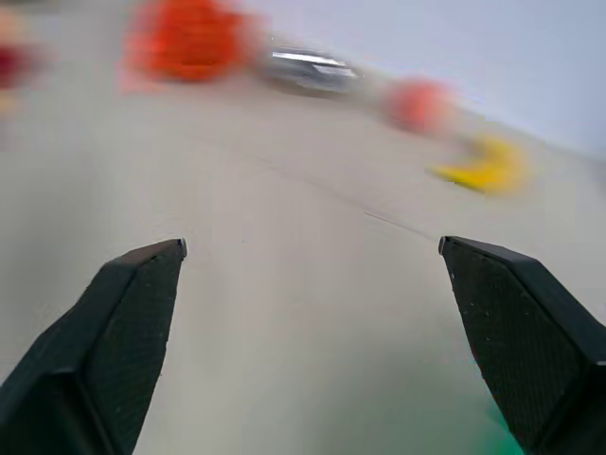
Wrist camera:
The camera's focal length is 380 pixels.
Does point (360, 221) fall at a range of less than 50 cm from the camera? Yes.
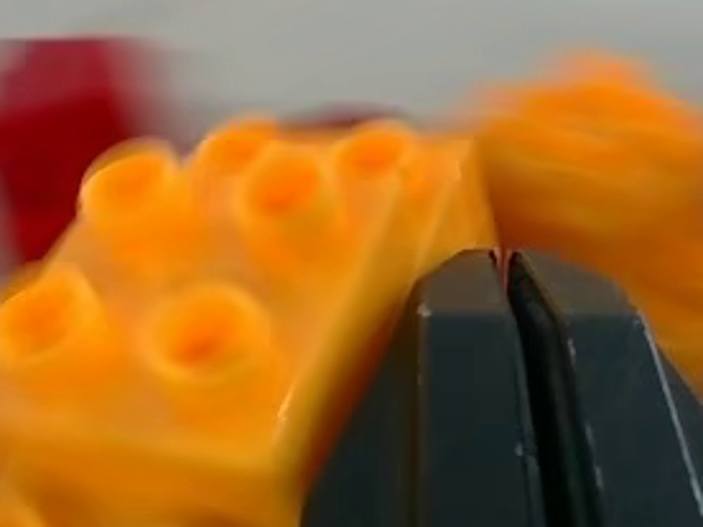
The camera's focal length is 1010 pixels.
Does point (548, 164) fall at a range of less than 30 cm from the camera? Yes.
